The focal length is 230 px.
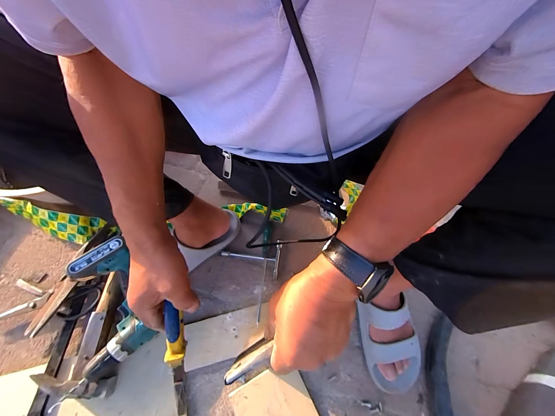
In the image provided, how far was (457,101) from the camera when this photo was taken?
189 millimetres

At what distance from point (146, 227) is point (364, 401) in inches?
20.42

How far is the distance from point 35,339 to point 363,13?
737 mm

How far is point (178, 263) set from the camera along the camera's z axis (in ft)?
0.959

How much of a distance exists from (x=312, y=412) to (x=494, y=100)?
1.798 ft

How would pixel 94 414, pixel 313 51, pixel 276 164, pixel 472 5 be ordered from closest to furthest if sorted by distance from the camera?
1. pixel 472 5
2. pixel 313 51
3. pixel 276 164
4. pixel 94 414

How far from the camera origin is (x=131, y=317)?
0.453m

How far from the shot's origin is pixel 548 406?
439 mm

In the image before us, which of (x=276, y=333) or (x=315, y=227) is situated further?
(x=315, y=227)

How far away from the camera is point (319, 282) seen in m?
0.233

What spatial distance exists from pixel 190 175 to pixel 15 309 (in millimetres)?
465

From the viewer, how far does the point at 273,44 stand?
16.1 centimetres

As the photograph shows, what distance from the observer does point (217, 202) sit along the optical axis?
2.095ft

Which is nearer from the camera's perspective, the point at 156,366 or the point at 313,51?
the point at 313,51

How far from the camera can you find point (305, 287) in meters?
0.238

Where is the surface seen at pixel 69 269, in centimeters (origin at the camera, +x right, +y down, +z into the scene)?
(-37.8, 11.2, 42.4)

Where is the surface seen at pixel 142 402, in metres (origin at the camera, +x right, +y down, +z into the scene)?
(-0.252, 0.362, 0.435)

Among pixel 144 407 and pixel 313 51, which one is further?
pixel 144 407

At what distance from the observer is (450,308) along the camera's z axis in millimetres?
365

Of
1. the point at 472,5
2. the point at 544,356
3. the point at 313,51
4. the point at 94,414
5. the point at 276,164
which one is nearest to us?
the point at 472,5

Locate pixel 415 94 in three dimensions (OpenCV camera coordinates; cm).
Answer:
(9.9, -8.1, 16.7)

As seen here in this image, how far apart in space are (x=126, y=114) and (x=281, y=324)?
288mm

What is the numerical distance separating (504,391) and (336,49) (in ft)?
2.369
